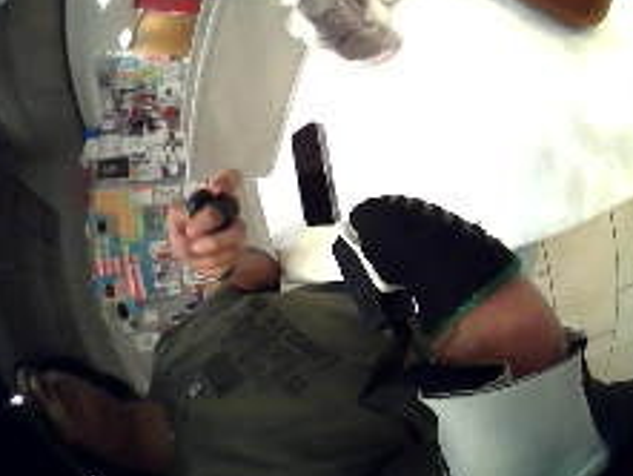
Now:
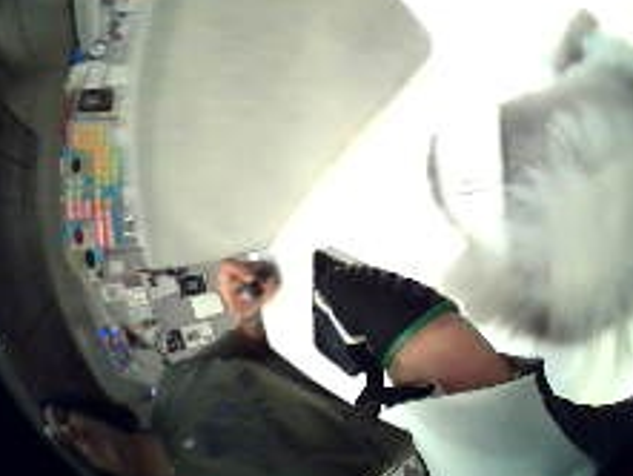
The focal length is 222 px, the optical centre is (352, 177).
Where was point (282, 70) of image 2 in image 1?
[255, 28]
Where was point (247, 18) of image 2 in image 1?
[243, 12]
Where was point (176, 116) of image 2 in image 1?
[222, 43]
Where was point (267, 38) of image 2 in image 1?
[249, 17]
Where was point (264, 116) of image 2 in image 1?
[251, 47]
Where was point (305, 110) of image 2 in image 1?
[267, 46]
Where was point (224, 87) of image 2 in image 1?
[238, 34]
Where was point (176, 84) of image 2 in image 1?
[223, 31]
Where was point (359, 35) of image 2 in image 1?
[279, 14]
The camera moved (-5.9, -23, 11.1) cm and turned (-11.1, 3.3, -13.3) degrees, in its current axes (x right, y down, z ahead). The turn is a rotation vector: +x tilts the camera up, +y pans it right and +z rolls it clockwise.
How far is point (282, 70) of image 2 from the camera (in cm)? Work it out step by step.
In image 1: (255, 28)
Lens distortion: too large to triangulate
Estimated depth ~ 9.1 cm
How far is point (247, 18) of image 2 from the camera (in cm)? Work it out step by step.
In image 1: (243, 12)
Lens distortion: too large to triangulate
Estimated depth ~ 6.3 cm
